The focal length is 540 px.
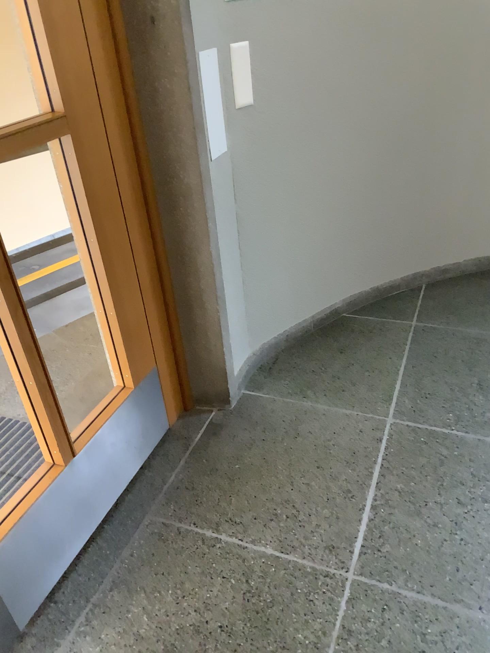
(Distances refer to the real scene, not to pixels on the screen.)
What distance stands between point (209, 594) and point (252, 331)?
1.15 meters

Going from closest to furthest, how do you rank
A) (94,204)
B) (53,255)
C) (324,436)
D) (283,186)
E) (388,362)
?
1. (94,204)
2. (324,436)
3. (283,186)
4. (388,362)
5. (53,255)

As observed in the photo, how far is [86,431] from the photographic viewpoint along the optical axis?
1.67 m

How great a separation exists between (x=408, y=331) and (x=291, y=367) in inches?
24.7

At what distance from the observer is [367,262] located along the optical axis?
9.12 ft

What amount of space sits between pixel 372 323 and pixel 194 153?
53.5 inches

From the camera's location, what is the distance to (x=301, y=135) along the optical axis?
2213 millimetres

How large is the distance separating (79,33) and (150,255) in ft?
2.33

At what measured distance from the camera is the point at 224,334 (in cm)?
206

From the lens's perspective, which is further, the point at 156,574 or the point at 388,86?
the point at 388,86

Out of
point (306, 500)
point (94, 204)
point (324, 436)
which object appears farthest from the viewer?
point (324, 436)

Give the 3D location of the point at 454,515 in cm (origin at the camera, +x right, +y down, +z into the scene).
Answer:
(66, 61, 169)

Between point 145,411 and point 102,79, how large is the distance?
43.4 inches

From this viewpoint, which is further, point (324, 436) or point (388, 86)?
point (388, 86)

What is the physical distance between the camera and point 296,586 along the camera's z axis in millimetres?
1531

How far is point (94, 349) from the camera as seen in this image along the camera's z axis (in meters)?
2.71

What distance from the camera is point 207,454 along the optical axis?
2.03 m

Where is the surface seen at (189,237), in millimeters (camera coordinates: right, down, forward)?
(-189, -282, 1859)

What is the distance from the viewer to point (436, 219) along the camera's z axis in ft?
9.33

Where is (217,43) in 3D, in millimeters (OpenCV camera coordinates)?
(-88, -904, 1772)

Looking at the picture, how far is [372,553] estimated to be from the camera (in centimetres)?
160

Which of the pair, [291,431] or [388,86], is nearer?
[291,431]

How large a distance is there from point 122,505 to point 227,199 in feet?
3.79
